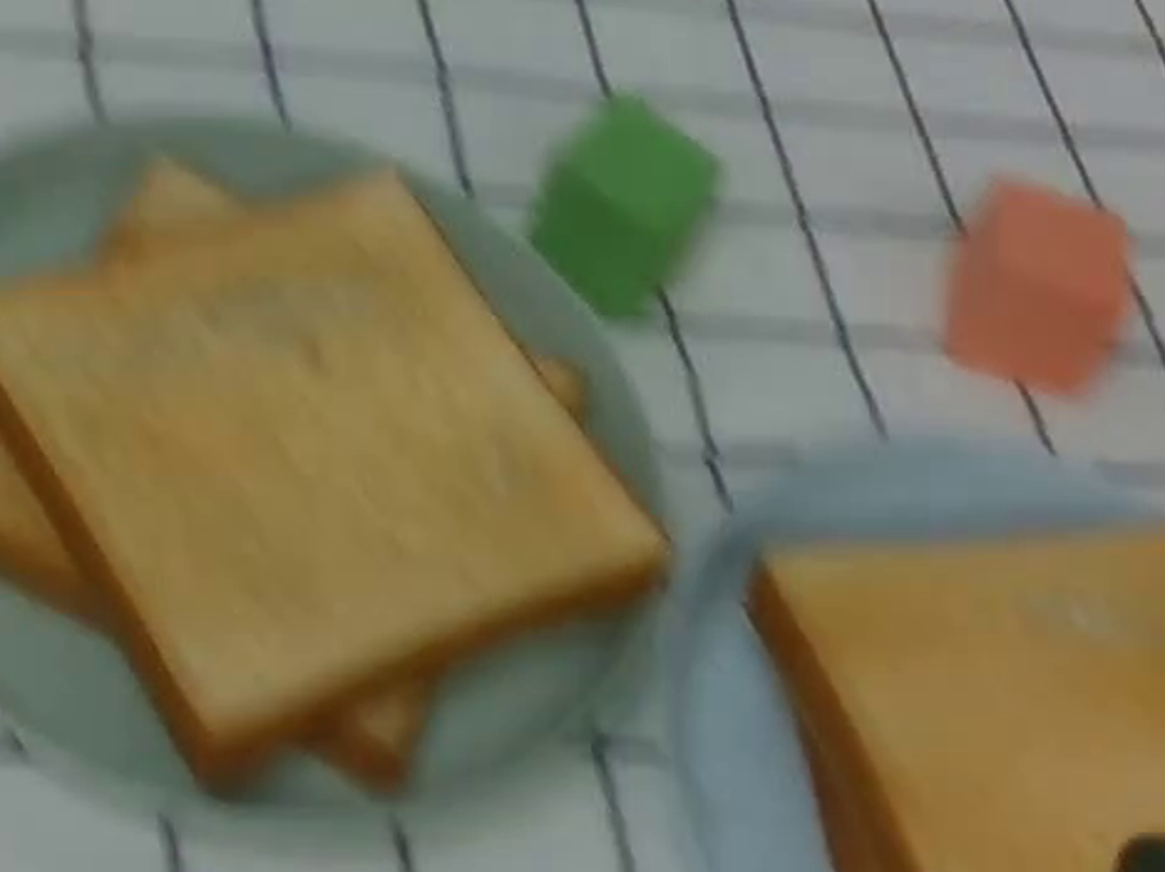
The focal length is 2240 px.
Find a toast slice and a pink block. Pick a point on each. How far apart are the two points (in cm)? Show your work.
Toast slice: pixel (334, 498), depth ≈ 48.1 cm
Pink block: pixel (1039, 281), depth ≈ 58.1 cm
Gap across the image ≈ 18.8 cm
Depth gap = 58.1 - 48.1 = 10.0 cm
Distance = √(gap across the image² + depth gap²) = √(18.8² + 10.0²) = 21.3 cm
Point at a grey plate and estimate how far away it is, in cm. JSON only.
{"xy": [13, 219], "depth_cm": 55.3}
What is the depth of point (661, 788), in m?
0.493
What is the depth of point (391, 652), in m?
0.459
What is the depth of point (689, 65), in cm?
65.8
